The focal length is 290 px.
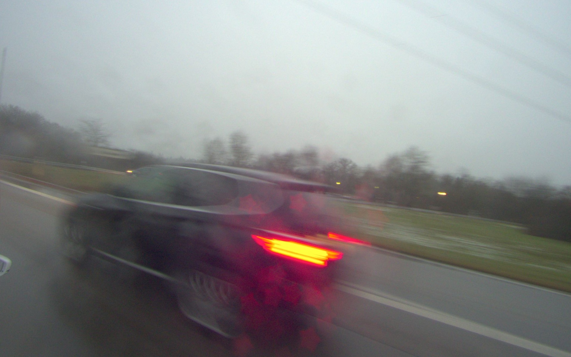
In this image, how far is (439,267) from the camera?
8.24m

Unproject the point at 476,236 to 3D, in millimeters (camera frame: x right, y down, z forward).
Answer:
(16794, 4231, 25976)

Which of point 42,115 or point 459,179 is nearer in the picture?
point 42,115

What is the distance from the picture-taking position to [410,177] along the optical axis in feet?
182

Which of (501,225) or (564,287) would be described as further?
(501,225)

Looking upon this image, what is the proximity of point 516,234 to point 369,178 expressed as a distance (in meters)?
34.0

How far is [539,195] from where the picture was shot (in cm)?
4681

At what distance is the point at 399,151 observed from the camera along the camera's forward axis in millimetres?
54749

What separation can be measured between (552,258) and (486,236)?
457 centimetres

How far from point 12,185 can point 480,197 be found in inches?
2478

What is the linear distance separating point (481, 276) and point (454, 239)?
63.9ft

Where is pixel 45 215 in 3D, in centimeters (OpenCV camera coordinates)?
(-619, 71, 751)

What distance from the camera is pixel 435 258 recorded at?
936cm

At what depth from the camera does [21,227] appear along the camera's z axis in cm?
598

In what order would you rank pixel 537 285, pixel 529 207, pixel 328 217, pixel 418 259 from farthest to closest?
pixel 529 207 > pixel 418 259 > pixel 537 285 > pixel 328 217

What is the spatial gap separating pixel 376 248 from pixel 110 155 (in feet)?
42.4

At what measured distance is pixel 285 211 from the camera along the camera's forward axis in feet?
8.39

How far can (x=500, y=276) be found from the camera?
8.24 metres

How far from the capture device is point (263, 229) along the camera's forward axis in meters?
2.58

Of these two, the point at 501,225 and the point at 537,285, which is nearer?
the point at 537,285

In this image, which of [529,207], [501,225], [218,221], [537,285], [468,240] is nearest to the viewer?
[218,221]

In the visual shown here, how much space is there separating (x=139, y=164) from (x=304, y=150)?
42.7m

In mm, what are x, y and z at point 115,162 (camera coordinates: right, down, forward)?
(-8525, -1153, 14573)
